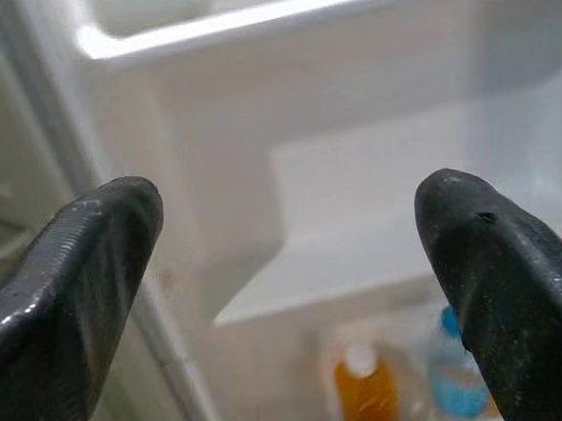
(1) Scanning the photo from the right edge inward, does the white cap at <359, 353> show up later than the blue-capped bottle at <461, 393>?
Solution: yes
(2) To crop away whatever lies beyond the blue-capped bottle at <461, 393>, on the side opposite the orange juice bottle at <363, 382>, which edge of the image would you trim, left or right?
Solution: right
